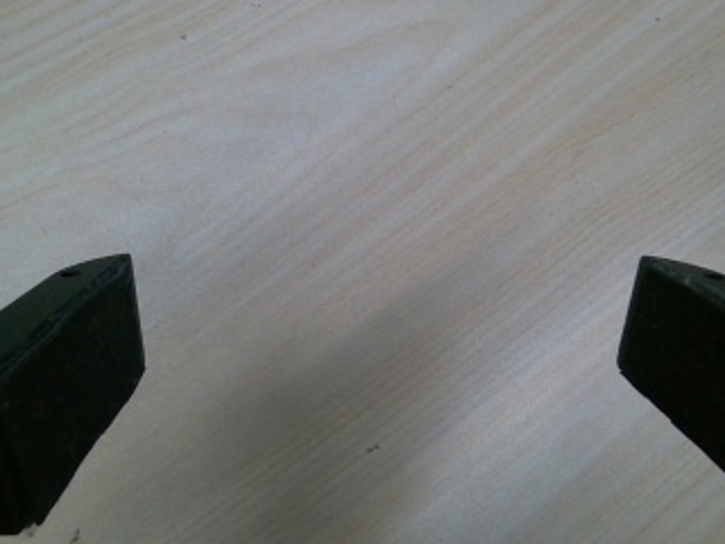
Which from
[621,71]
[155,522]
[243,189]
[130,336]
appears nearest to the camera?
[130,336]

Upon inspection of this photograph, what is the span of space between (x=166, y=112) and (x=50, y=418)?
10.6 centimetres

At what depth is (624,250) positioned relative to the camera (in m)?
0.15

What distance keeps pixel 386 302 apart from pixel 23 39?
0.13 m

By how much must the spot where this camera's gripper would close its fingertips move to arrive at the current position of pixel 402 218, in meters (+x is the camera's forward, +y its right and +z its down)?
(0.036, 0.006, -0.018)

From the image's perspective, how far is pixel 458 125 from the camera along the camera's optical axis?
0.16m

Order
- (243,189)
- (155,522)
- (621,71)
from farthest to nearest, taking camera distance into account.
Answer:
1. (621,71)
2. (243,189)
3. (155,522)

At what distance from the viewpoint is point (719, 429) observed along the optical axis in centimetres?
7.6

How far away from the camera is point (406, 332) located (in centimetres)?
14.2

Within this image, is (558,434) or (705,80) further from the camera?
(705,80)

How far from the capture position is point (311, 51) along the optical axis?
0.15m

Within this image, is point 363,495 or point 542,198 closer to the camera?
point 363,495

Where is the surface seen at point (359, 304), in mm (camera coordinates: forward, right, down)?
(141, -1, 9)

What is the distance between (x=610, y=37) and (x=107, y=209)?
0.568 ft

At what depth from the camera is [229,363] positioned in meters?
0.13

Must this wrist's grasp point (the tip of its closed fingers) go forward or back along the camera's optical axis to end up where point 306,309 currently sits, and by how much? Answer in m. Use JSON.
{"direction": "forward", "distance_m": 0.027}

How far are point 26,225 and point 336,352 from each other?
9.4cm

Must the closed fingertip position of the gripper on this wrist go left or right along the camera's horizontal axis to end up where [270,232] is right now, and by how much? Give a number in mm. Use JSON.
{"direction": "left", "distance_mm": 33}

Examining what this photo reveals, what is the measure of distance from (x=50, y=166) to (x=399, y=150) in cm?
10.2

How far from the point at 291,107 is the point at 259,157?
0.02 metres

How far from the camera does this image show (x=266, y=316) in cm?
13.7

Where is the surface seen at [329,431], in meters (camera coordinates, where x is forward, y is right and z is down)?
(0.134, -0.009, 0.043)

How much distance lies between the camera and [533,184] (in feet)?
0.51

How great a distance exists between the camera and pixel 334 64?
0.15 metres

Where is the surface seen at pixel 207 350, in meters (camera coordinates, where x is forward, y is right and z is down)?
(0.133, -0.043, 0.021)

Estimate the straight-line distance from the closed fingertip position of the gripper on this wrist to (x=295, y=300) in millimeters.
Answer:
38
